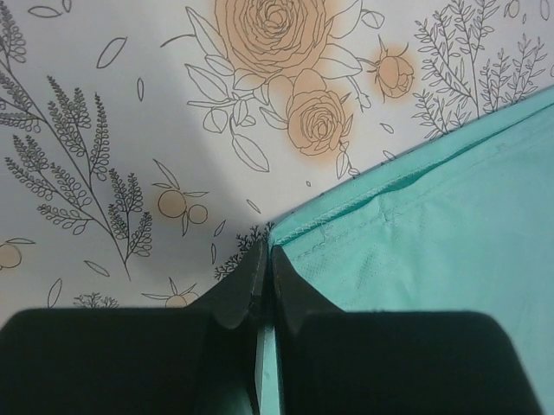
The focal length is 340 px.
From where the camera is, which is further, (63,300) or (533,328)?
(533,328)

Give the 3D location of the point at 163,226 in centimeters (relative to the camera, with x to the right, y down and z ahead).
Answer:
(-4.2, 0.6, 13.4)

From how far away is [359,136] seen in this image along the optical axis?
147 mm

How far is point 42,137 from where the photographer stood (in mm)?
110

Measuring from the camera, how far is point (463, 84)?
0.155 meters

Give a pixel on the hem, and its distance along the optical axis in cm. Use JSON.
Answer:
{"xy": [352, 194], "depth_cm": 15.5}

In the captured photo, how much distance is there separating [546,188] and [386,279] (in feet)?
0.371

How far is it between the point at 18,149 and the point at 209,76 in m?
0.067

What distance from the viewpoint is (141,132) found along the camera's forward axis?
11.9 centimetres

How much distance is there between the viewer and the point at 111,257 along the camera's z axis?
0.432 feet

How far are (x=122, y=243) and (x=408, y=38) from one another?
0.142 m

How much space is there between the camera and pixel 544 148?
0.602 ft

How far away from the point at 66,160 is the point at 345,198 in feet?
0.368

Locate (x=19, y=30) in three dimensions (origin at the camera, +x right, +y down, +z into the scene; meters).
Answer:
(-0.074, -0.053, 0.099)

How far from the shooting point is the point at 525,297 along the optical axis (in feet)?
0.738

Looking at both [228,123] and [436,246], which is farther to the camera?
[436,246]

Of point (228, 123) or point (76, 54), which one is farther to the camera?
point (228, 123)

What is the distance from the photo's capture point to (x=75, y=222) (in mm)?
123
